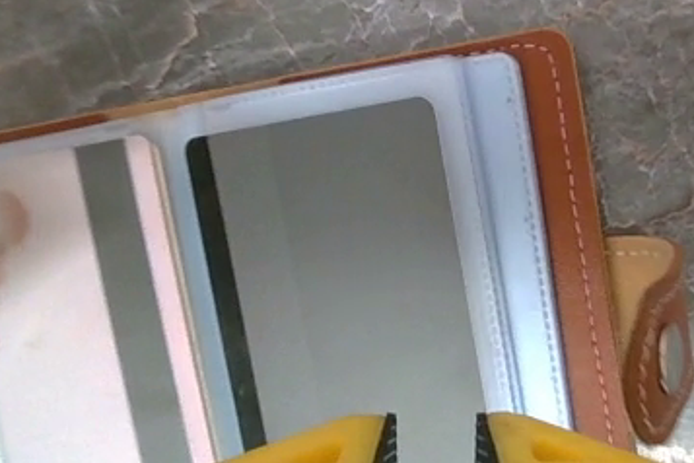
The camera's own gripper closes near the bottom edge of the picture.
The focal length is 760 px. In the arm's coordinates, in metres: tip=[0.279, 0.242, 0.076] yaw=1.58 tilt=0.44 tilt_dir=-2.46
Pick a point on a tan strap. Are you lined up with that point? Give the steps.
Tan strap: at (644, 265)
Where the gripper would land: (513, 319)
Offset right in the image ≈ 0.023 m
Offset up in the image ≈ 0.010 m
Image right, in the arm's axes = (cos(yaw), sin(yaw)) = (cos(1.58), sin(1.58)) = (-0.009, 1.000)
Image up, in the arm's axes = (-sin(yaw), cos(yaw)) = (-1.000, -0.009)
Move = offset right × image right + offset up × image up = 0.023 × (-0.009, 1.000) + 0.010 × (-1.000, -0.009) = (-0.010, 0.023) m
Target = tip + move = (0.279, 0.242) + (-0.010, 0.023) = (0.269, 0.265) m
Distance to move = √((-0.010)² + 0.023²) = 0.025 m
Lined up (within 0.02 m)? 0.025 ≥ 0.02, so no
